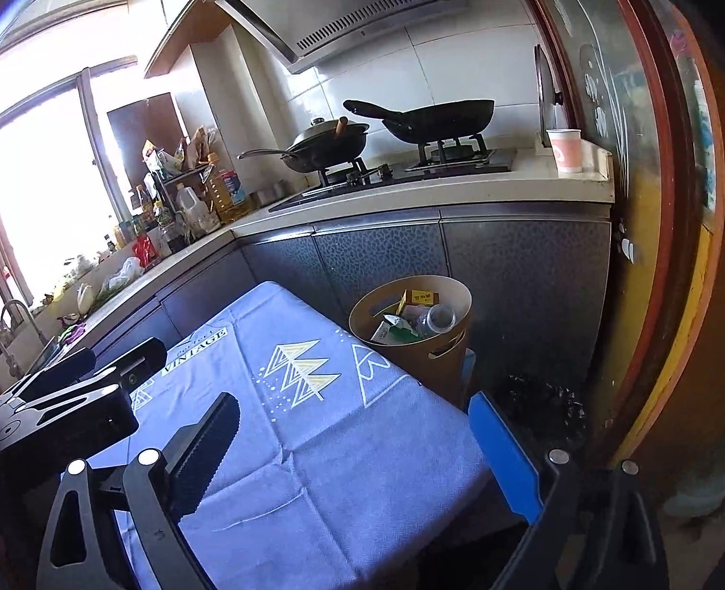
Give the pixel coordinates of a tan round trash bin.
<454, 288>
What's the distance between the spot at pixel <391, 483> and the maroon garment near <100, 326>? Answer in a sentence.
I don't see a maroon garment.
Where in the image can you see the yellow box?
<421, 297>
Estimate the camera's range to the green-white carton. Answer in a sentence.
The depth is 0.476 metres.
